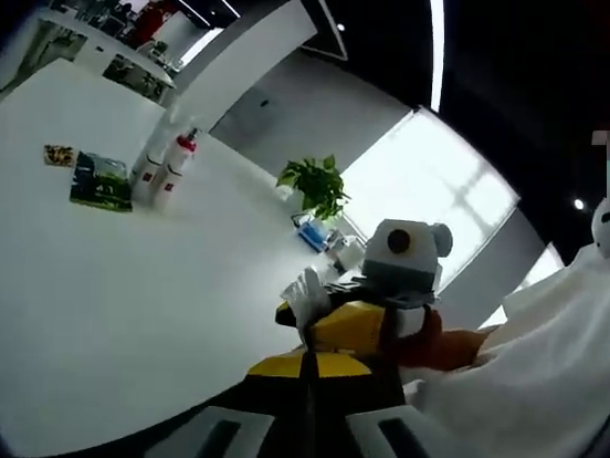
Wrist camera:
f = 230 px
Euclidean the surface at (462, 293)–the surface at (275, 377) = 2.6 meters
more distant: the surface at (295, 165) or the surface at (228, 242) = the surface at (295, 165)
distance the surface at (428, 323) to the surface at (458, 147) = 2.8 meters
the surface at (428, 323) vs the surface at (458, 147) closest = the surface at (428, 323)
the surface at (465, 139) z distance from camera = 2.2 meters
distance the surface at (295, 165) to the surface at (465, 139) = 2.3 meters
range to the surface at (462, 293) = 2.0 meters
